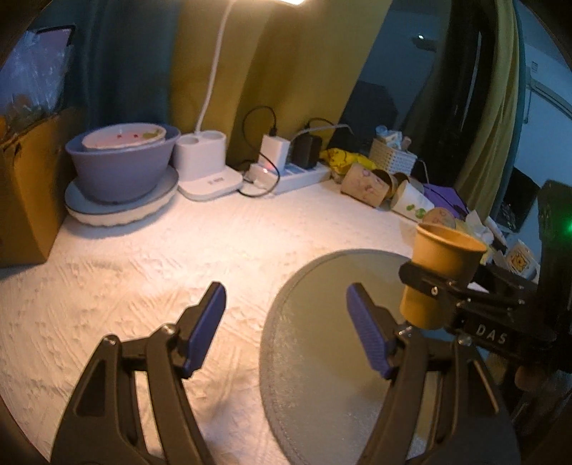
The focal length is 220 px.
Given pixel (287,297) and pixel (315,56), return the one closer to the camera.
pixel (287,297)
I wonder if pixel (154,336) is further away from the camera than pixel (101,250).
no
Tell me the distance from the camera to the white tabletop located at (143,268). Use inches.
6.8 inches
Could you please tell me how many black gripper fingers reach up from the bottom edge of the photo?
Two fingers
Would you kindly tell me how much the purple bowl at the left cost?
I can't tell the bowl's price from a photo.
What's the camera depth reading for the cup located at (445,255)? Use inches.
4.8 inches
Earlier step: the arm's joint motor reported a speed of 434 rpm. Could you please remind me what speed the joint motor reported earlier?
The joint motor reported a speed of 434 rpm.
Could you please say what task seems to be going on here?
A robot gripper on the right seems to be moving an orange-yellow cup at the edge of the round mat.
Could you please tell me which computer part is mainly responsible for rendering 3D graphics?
The GPU (graphics processing unit)
